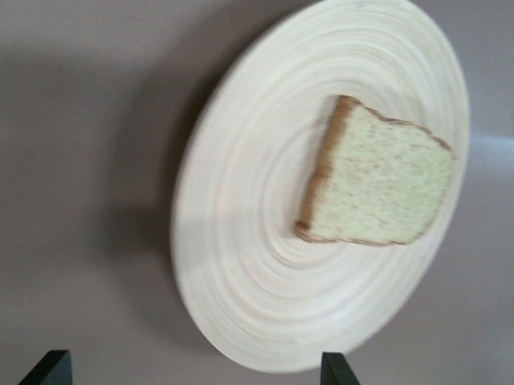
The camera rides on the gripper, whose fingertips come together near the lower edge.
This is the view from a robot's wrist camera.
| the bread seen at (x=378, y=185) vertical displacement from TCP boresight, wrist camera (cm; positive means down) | -7 |
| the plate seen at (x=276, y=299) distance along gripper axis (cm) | 19 |
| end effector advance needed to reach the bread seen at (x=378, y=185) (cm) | 20 |
